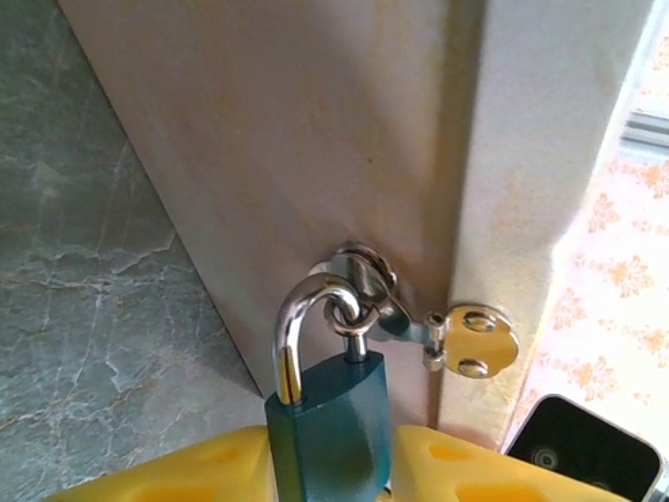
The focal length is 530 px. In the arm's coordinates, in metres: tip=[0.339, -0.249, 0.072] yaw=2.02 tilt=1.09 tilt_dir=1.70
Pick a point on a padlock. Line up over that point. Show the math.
Padlock: pixel (331, 436)
Spot straight below the gripper: (333, 451)
Offset right in the image ≈ -0.003 m
Offset up in the image ≈ 0.012 m
Image right, in the arm's axes = (cos(yaw), sin(yaw)) = (cos(2.02), sin(2.02)) = (-0.434, 0.901)
Image up, in the arm's axes = (-sin(yaw), cos(yaw)) = (-0.901, -0.434)
Move = offset right * image right + offset up * image up = -0.003 * (-0.434, 0.901) + 0.012 * (-0.901, -0.434) = (-0.010, -0.008) m
New position = tip + move = (0.339, -0.249) + (-0.010, -0.008) = (0.329, -0.257) m
Distance to move = sqrt((-0.010)^2 + (-0.008)^2) = 0.013 m
Lined up to begin with (within 0.02 m)? 0.013 < 0.02, so yes
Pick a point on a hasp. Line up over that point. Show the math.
Hasp: pixel (476, 338)
Spot straight below the gripper: (333, 451)
Offset right in the image ≈ 0.014 m
Offset up in the image ≈ 0.025 m
Image right, in the arm's axes = (cos(yaw), sin(yaw)) = (cos(2.02), sin(2.02)) = (-0.434, 0.901)
Image up, in the arm's axes = (-sin(yaw), cos(yaw)) = (-0.901, -0.434)
Move = offset right * image right + offset up * image up = 0.014 * (-0.434, 0.901) + 0.025 * (-0.901, -0.434) = (-0.029, 0.002) m
New position = tip + move = (0.339, -0.249) + (-0.029, 0.002) = (0.310, -0.247) m
Distance to move = sqrt((-0.029)^2 + 0.002^2) = 0.029 m
Lined up to begin with (within 0.02 m)? 0.029 >= 0.02, so no
